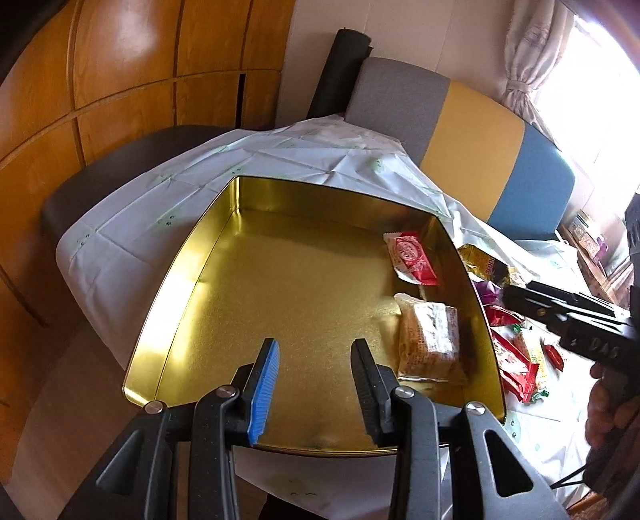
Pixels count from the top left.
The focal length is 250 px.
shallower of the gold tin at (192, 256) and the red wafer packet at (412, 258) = gold tin
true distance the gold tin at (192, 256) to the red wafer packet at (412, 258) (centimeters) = 23.0
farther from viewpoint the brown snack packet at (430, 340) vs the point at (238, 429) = brown snack packet at (430, 340)
